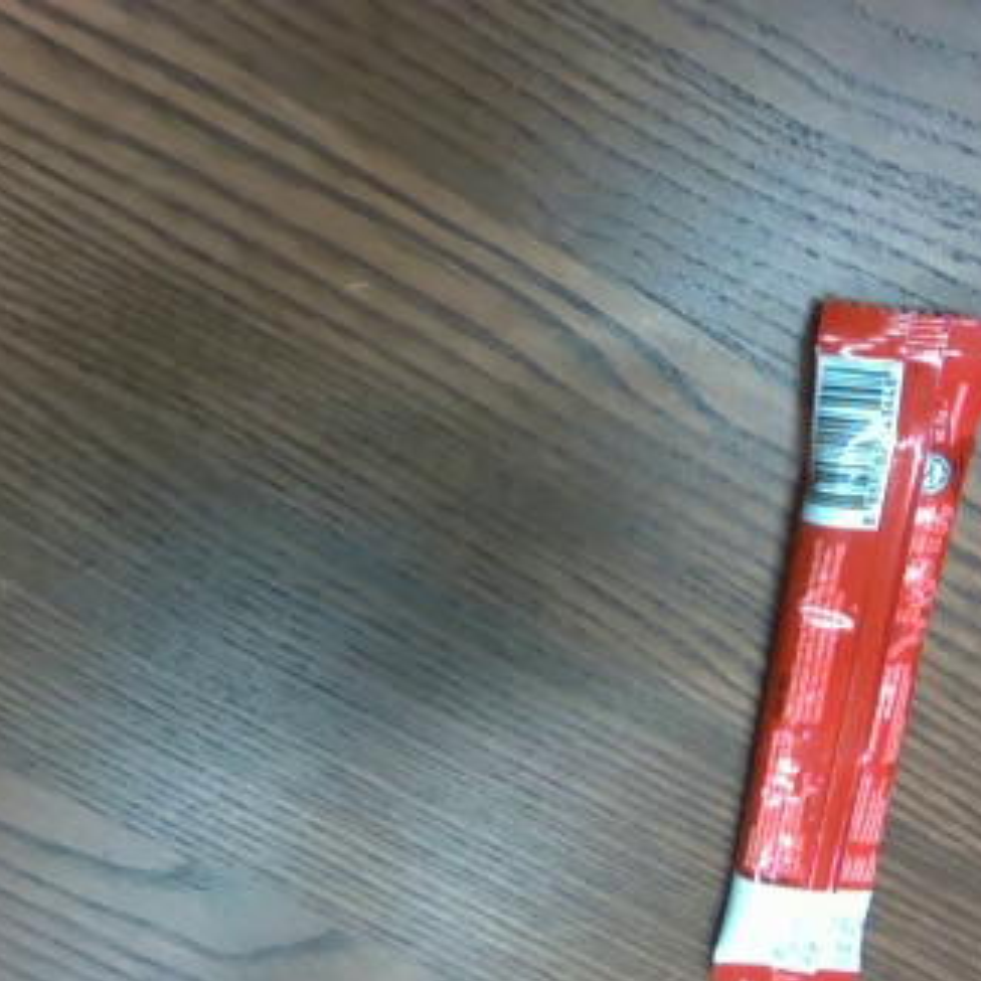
<question>What translation of the gripper, in its own frame, lands the fingertips on the red packet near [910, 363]? No need to be exact.</question>
<answer>right: 0.09 m, up: 0.02 m and forward: 0.11 m</answer>
